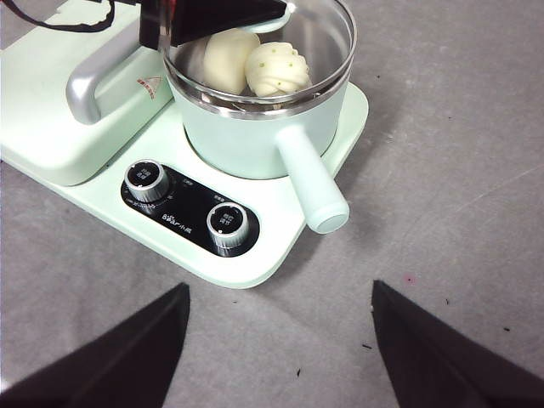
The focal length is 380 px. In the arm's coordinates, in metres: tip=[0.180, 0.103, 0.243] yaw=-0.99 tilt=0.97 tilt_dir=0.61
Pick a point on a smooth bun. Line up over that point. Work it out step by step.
Smooth bun: at (224, 58)
Going straight down, the gripper lands at: (291, 399)
Gap right in the picture ≈ -0.052 m
Gap up in the picture ≈ 0.247 m
Picture right, in the arm's axes = (cos(yaw), sin(yaw)) = (cos(-0.99), sin(-0.99)) = (0.549, -0.836)
Picture up, in the arm's axes = (-sin(yaw), cos(yaw)) = (0.836, 0.549)
Move = gap right · picture right + gap up · picture up = -0.052 · (0.549, -0.836) + 0.247 · (0.836, 0.549) = (0.178, 0.179) m
Target = tip + move = (0.180, 0.103) + (0.178, 0.179) = (0.358, 0.282) m
Distance to move = √(0.178² + 0.179²) = 0.252 m
Lined up to begin with (within 0.02 m)? 0.252 ≥ 0.02, so no
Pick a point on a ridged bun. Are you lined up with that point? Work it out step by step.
Ridged bun: at (278, 70)
Going straight down, the gripper lands at: (291, 399)
Gap right in the picture ≈ -0.006 m
Gap up in the picture ≈ 0.228 m
Picture right, in the arm's axes = (cos(yaw), sin(yaw)) = (cos(-0.99), sin(-0.99)) = (0.549, -0.836)
Picture up, in the arm's axes = (-sin(yaw), cos(yaw)) = (0.836, 0.549)
Move = gap right · picture right + gap up · picture up = -0.006 · (0.549, -0.836) + 0.228 · (0.836, 0.549) = (0.187, 0.130) m
Target = tip + move = (0.180, 0.103) + (0.187, 0.130) = (0.367, 0.233) m
Distance to move = √(0.187² + 0.130²) = 0.228 m
Lined up (within 0.02 m)? 0.228 ≥ 0.02, so no
